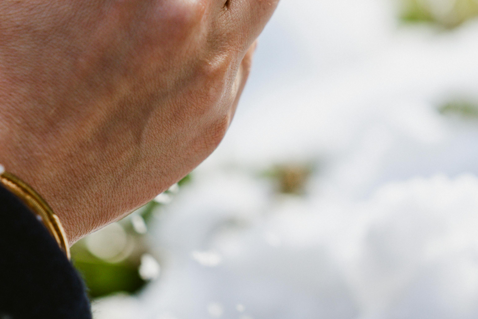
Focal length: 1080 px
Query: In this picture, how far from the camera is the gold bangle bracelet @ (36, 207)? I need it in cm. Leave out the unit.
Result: 33.9
